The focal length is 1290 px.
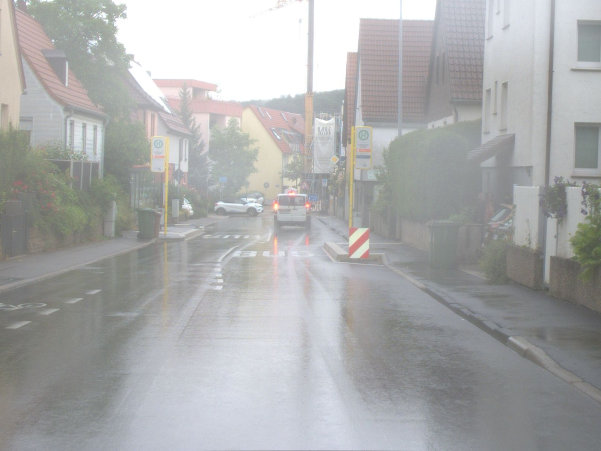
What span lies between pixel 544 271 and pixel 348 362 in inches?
488

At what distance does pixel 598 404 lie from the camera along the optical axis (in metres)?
9.91

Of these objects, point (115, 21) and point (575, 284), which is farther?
point (115, 21)

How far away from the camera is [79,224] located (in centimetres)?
3644

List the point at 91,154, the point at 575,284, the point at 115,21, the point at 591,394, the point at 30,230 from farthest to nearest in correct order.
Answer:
the point at 115,21, the point at 91,154, the point at 30,230, the point at 575,284, the point at 591,394

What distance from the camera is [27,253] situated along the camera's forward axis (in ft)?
102

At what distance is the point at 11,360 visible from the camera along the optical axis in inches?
1290

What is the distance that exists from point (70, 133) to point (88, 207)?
9534 mm

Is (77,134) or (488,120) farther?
(77,134)

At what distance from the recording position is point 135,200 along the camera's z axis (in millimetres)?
50021

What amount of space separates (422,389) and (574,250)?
13782 mm

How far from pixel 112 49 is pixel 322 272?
102 feet

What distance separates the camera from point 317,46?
31.7 metres

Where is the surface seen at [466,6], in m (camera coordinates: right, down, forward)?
(6.40, -8.38, 49.55)

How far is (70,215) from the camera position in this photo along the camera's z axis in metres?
35.7

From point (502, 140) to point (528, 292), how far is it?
63.0 feet

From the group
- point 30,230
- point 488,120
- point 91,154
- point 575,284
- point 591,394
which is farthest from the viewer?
point 91,154

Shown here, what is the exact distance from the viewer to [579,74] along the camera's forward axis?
104 ft

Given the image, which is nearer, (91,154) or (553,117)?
(553,117)

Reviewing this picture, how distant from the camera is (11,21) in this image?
122ft

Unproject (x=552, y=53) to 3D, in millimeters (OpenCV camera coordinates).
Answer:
(6186, -4188, 31584)

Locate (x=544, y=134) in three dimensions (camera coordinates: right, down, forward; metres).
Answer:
(6.01, -2.22, 31.66)

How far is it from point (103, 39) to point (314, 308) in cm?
3158
